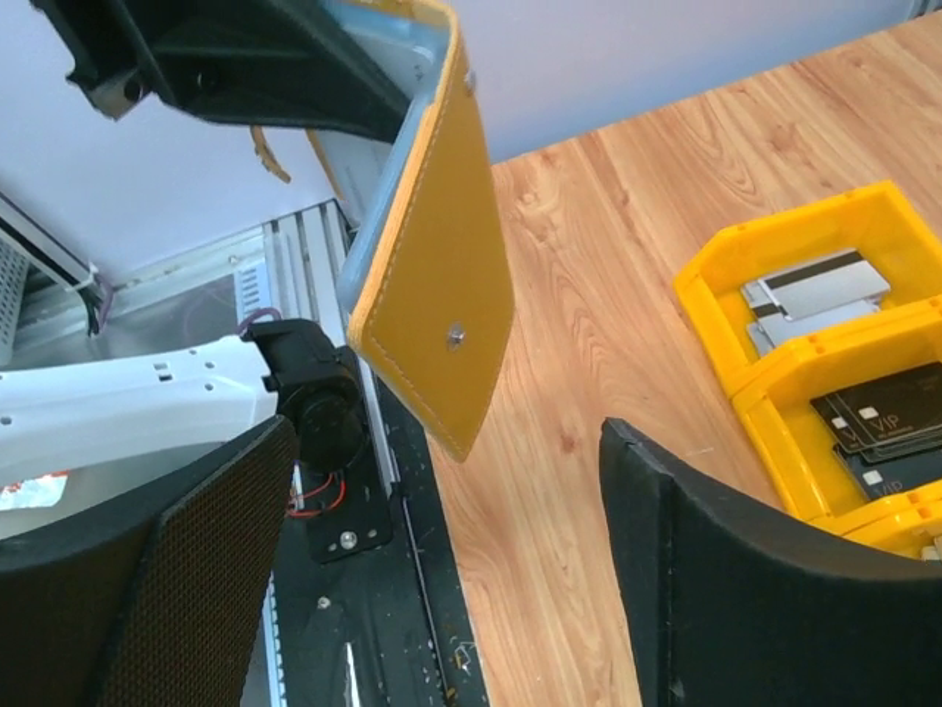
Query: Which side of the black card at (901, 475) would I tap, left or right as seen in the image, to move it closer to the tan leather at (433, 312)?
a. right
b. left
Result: a. right
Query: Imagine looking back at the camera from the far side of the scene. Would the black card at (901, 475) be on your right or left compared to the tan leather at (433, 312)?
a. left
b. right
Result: a. left
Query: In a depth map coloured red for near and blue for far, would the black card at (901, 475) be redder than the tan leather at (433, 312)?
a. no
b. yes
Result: a. no
